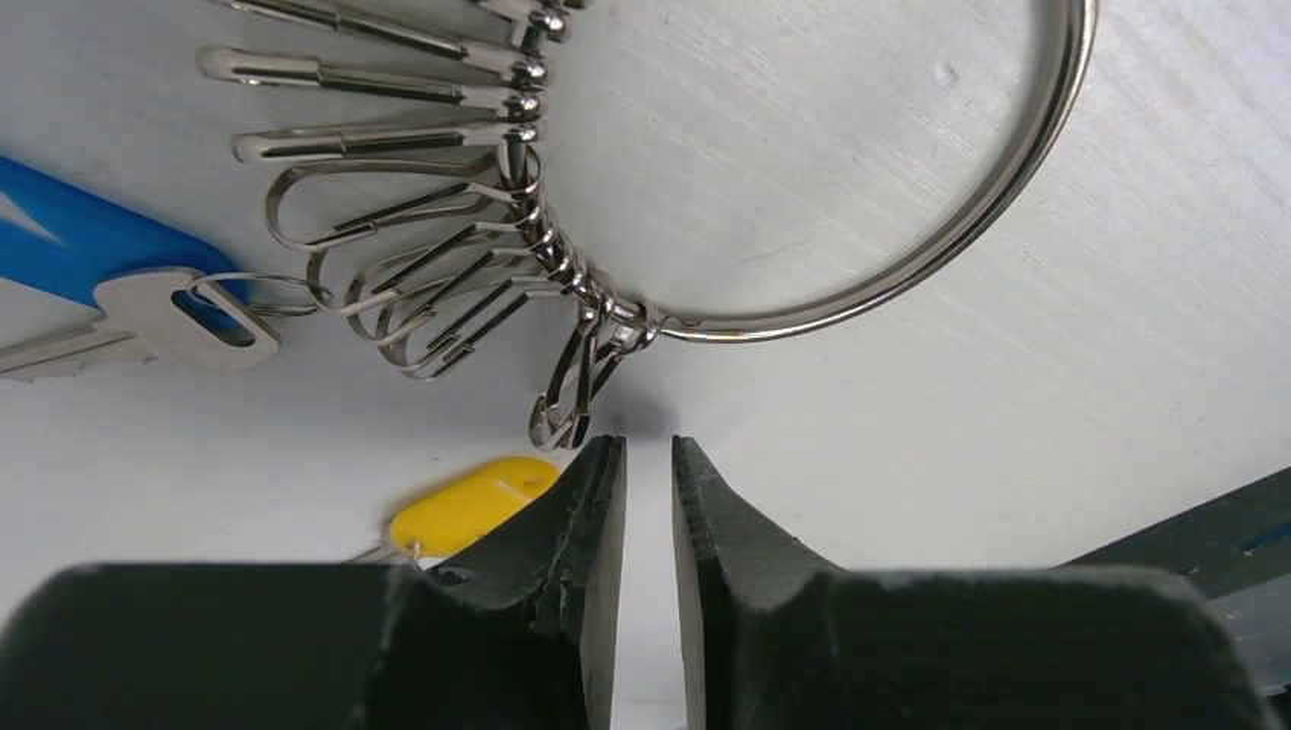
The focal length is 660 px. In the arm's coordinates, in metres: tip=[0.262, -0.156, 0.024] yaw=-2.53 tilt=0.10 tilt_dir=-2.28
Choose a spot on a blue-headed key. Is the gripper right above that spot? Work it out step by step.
Blue-headed key: pixel (78, 242)
Spot straight below the gripper: (644, 422)
Gap right in the picture ~ -0.086 m
Gap up in the picture ~ 0.064 m
Picture right, in the arm's axes = (cos(yaw), sin(yaw)) = (cos(-2.53), sin(-2.53)) = (-0.819, -0.574)
Picture up, in the arm's axes = (-sin(yaw), cos(yaw)) = (0.574, -0.819)
Move = gap right * picture right + gap up * picture up = -0.086 * (-0.819, -0.574) + 0.064 * (0.574, -0.819) = (0.107, -0.003) m
New position = tip + move = (0.262, -0.156) + (0.107, -0.003) = (0.369, -0.159) m
Length of the move = sqrt(0.107**2 + (-0.003)**2) = 0.107 m
Lined up (within 0.02 m)? 0.107 >= 0.02, so no
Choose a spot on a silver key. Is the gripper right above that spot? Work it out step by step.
Silver key: pixel (145, 330)
Spot straight below the gripper: (644, 422)
Gap right in the picture ~ -0.087 m
Gap up in the picture ~ 0.045 m
Picture right, in the arm's axes = (cos(yaw), sin(yaw)) = (cos(-2.53), sin(-2.53)) = (-0.819, -0.574)
Picture up, in the arm's axes = (-sin(yaw), cos(yaw)) = (0.574, -0.819)
Move = gap right * picture right + gap up * picture up = -0.087 * (-0.819, -0.574) + 0.045 * (0.574, -0.819) = (0.097, 0.013) m
New position = tip + move = (0.262, -0.156) + (0.097, 0.013) = (0.359, -0.143) m
Length of the move = sqrt(0.097**2 + 0.013**2) = 0.098 m
Lined up (within 0.02 m)? 0.098 >= 0.02, so no
